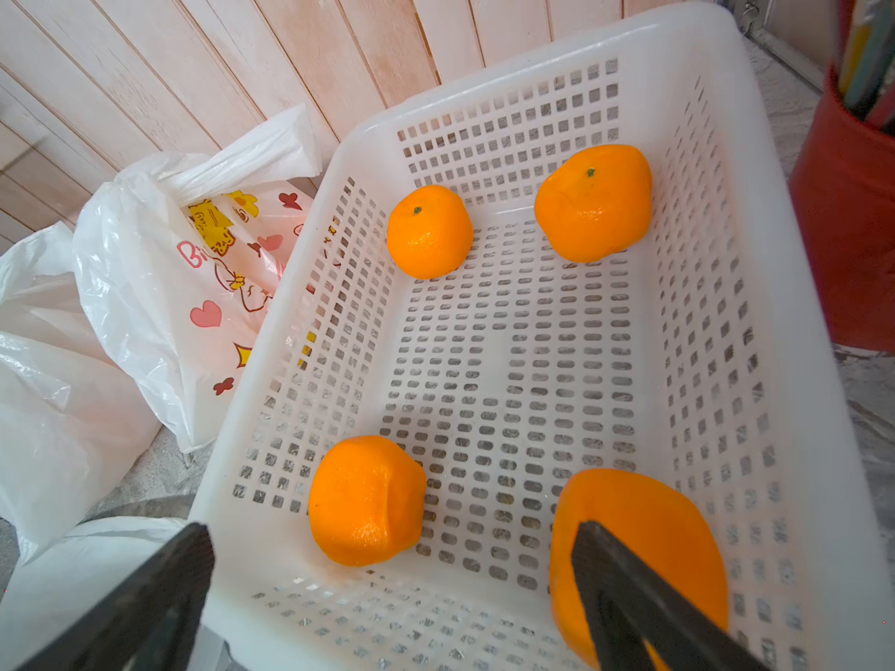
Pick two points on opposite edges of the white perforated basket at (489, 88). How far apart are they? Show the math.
Physical span ≈ 28.8 cm
Edges: (200, 487), (826, 328)
Span in the image = sqrt((826 - 200)^2 + (487 - 328)^2) = 646 px
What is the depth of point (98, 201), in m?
0.293
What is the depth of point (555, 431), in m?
0.238
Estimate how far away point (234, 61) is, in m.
0.421
